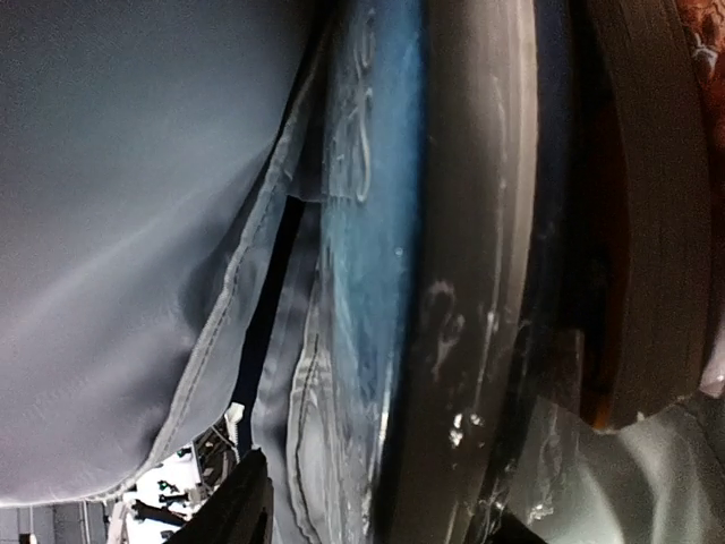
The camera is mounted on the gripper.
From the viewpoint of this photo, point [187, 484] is 2775 millimeters away.
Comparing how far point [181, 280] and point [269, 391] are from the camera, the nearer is point [181, 280].
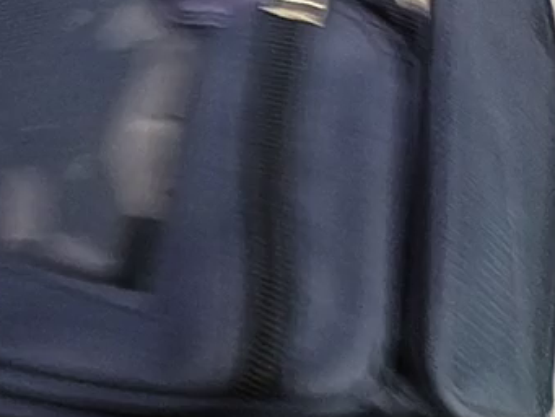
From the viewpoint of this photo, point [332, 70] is 146 millimeters away.
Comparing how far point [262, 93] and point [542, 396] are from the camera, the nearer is point [262, 93].
